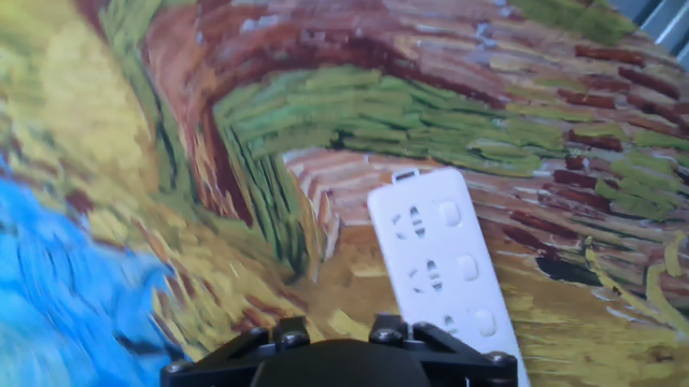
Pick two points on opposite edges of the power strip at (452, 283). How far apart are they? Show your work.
Actual span ~ 7.4 cm
Edge pixels: (397, 301), (493, 270)
Span in pixels = sqrt((493 - 397)**2 + (301 - 270)**2) = 101 px
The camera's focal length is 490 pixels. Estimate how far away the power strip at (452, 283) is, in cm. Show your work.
Depth = focal length * actual span / span in pixels = 490 * 7.4 / 101 = 35.9 cm
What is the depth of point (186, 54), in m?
0.38
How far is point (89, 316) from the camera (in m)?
0.37
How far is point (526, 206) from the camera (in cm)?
38.7
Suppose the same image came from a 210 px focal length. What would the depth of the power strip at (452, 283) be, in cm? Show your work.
Depth = focal length * actual span / span in pixels = 210 * 7.4 / 101 = 15.4 cm
